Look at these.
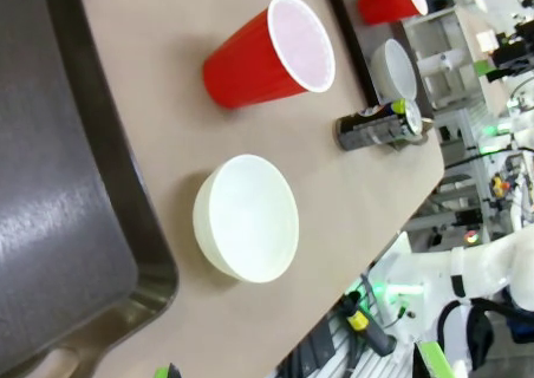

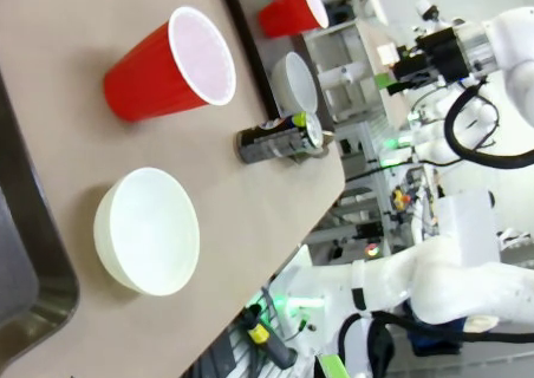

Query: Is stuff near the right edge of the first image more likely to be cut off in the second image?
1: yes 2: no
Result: 2
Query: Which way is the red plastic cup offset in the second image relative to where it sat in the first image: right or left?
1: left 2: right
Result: 1
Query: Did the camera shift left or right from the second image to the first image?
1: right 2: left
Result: 2
